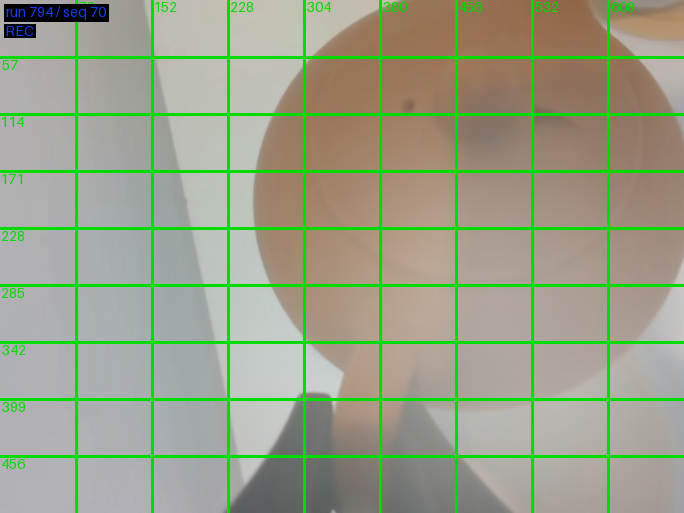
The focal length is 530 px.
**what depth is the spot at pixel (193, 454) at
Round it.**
I'd estimate 0.31 metres.

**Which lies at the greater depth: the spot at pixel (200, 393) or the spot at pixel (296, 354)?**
I'd go with the spot at pixel (200, 393).

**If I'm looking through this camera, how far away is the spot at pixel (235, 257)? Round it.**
About 0.27 metres.

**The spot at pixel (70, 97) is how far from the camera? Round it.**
About 0.30 metres.

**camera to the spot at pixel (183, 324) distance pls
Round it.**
Its depth is about 0.31 metres.

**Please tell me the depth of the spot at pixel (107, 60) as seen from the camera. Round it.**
Roughly 0.30 metres from the viewpoint.

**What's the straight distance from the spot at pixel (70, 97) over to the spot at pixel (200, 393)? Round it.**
Somewhere around 0.18 metres.

